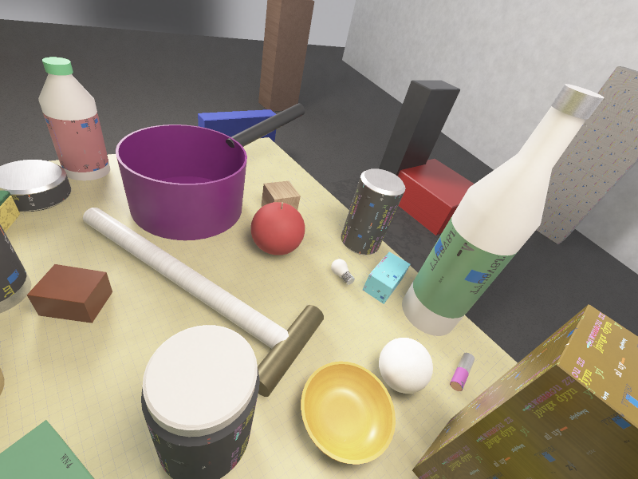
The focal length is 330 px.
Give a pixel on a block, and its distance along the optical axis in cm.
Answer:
[71, 293], 33.0 cm

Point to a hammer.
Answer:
(218,300)

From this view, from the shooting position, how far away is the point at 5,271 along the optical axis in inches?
12.67

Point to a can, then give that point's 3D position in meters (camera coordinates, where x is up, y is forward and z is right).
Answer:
(35, 184), at (0.074, 0.436, -0.377)

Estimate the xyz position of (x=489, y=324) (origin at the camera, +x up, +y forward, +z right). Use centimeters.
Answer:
(-38.7, 149.3, 77.7)

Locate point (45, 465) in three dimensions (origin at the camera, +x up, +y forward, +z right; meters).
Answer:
(-0.156, 0.227, -0.189)

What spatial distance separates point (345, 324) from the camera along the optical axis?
414 mm

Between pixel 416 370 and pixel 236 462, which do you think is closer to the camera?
pixel 236 462

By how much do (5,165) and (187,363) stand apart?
454mm

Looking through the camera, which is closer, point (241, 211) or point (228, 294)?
point (228, 294)

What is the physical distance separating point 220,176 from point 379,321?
0.36m

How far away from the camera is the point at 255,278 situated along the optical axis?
44.0 centimetres

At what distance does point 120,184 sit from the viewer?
0.53 metres

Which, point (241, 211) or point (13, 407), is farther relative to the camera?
point (241, 211)

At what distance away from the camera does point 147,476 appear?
0.26 meters

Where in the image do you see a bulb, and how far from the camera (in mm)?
[342, 271], 459 mm

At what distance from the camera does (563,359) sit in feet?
0.59

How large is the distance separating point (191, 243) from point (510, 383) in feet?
1.32

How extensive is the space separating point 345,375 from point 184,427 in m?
0.19

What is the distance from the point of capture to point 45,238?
416mm

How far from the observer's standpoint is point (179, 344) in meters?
0.23
